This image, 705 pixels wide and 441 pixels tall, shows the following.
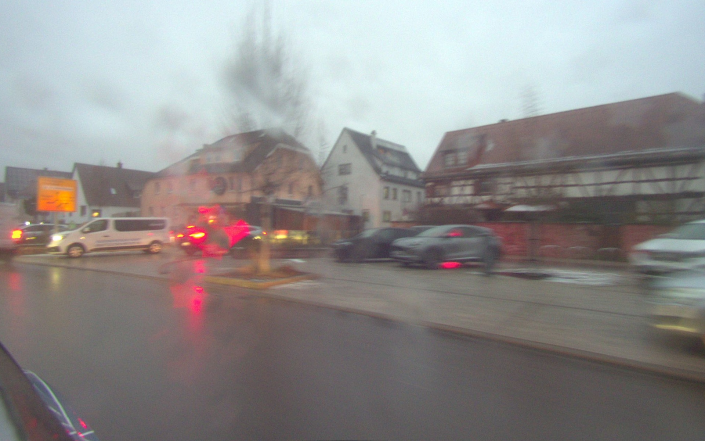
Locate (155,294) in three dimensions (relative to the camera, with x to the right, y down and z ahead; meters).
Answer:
(-10.32, 3.95, 19.79)

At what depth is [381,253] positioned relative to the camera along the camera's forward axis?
42.0 ft

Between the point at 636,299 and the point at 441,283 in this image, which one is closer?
the point at 636,299

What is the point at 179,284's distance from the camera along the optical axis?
10.4 meters

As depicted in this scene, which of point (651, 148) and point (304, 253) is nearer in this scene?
point (304, 253)

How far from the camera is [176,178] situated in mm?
37808

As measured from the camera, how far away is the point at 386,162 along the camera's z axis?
4484cm

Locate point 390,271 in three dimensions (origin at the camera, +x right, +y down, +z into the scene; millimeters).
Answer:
(1438, 1685, 12196)

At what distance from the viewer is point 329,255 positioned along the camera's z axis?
583 inches

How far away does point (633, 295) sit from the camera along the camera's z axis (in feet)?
26.2

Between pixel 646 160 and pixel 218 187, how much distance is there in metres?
33.2

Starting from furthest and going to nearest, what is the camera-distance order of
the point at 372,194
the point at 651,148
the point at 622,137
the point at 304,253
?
the point at 372,194 > the point at 622,137 > the point at 651,148 > the point at 304,253

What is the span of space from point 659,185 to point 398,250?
1929cm

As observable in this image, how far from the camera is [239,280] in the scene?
32.8 feet

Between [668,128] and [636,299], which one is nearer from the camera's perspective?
[636,299]

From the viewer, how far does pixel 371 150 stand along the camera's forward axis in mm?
47135

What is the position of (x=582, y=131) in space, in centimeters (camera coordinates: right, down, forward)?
(1717, -625, 2670)

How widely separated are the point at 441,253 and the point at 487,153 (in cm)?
2142

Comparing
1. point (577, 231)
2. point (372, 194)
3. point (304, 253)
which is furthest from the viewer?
point (372, 194)

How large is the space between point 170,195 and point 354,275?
1330 inches

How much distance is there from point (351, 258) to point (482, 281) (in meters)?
5.52

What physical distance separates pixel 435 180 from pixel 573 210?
12.7m

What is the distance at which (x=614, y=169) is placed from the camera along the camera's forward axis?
23.3m
